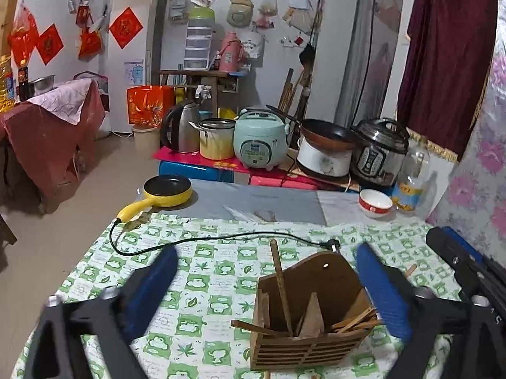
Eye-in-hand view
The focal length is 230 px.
teleop here, will the rice cooker at column 259, row 132 fit between the pads at 500 mm open? Write 1 for yes and 0 for no. 1
What distance separates the kettle at column 184, row 140 from the camera? Answer in a sentence. I'd say 953 mm.
Does the yellow pan at column 164, row 191 or the rice cooker at column 259, row 132 sit farther from the camera? Tell me briefly. The rice cooker, I'd say.
